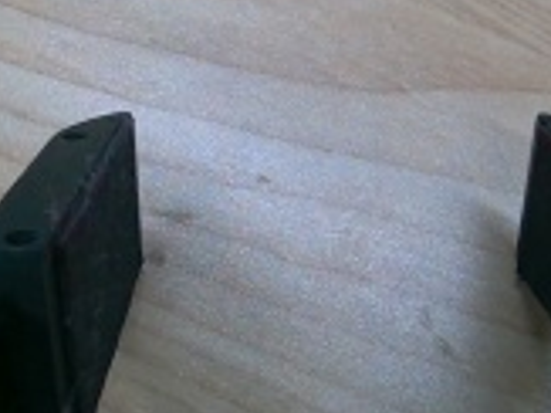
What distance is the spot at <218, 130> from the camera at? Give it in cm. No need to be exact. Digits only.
12
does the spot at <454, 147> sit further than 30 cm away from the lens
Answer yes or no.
No.
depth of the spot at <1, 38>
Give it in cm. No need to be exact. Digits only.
13
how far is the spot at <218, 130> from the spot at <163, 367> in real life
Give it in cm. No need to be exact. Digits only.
4
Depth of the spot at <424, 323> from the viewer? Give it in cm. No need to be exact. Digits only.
11
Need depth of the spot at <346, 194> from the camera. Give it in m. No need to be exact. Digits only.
0.11
